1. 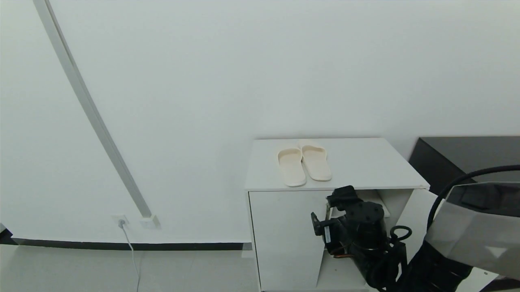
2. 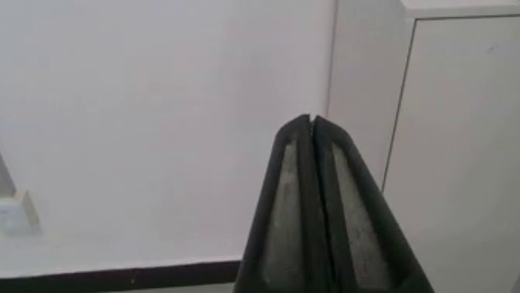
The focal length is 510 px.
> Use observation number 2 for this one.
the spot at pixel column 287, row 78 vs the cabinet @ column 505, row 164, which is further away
the spot at pixel column 287, row 78
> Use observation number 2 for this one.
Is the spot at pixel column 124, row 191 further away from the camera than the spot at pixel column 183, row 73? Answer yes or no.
yes
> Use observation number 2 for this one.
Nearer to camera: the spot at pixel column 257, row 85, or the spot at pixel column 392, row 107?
the spot at pixel column 392, row 107
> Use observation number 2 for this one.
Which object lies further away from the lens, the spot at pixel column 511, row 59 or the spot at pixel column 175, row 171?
the spot at pixel column 175, row 171
